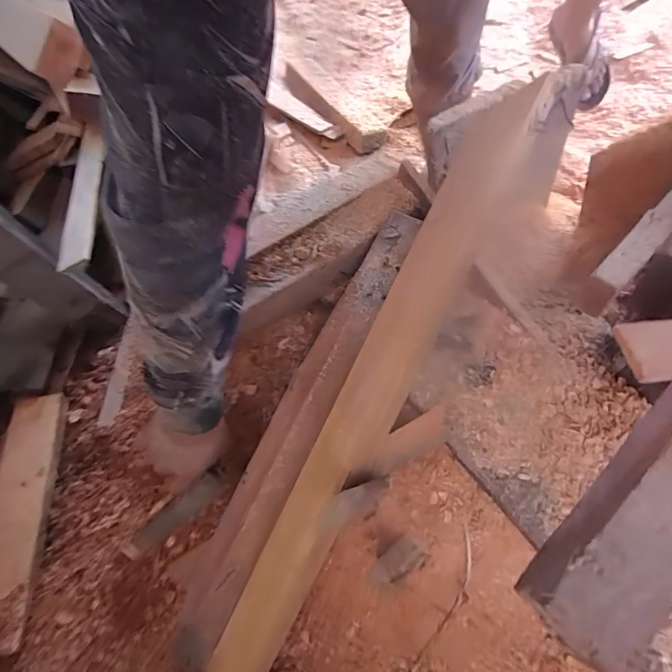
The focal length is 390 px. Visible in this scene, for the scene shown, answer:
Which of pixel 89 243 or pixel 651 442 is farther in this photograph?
pixel 89 243

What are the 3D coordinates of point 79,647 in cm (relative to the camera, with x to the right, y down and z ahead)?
(-34.2, 41.5, 61.5)

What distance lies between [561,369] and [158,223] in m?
0.439

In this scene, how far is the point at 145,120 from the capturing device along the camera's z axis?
0.705 feet

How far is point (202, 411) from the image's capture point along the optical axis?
1.379 feet

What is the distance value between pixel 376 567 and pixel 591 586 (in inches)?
11.43

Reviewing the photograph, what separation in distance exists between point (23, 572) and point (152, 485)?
0.181m

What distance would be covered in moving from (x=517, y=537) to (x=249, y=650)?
32.1cm

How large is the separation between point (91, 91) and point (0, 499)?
67.6 centimetres

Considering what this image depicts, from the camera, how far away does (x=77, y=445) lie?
2.444 feet

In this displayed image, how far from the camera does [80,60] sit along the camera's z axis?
646 millimetres

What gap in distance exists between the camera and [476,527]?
45.4 centimetres

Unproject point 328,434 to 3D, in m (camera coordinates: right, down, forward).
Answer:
(-0.006, 0.109, 0.471)

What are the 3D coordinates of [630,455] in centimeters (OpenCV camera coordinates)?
(18.7, 7.4, 24.2)

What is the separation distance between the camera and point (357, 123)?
3.320 ft

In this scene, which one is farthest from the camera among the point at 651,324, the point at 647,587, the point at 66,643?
the point at 66,643

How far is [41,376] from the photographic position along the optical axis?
29.55 inches

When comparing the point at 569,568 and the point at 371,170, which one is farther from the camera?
the point at 371,170

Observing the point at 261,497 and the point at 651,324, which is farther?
the point at 261,497

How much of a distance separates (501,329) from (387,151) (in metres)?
0.737

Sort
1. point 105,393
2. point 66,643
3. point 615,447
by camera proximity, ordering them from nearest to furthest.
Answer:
1. point 615,447
2. point 66,643
3. point 105,393

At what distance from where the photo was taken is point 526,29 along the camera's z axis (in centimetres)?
126.2

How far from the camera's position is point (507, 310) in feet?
1.568
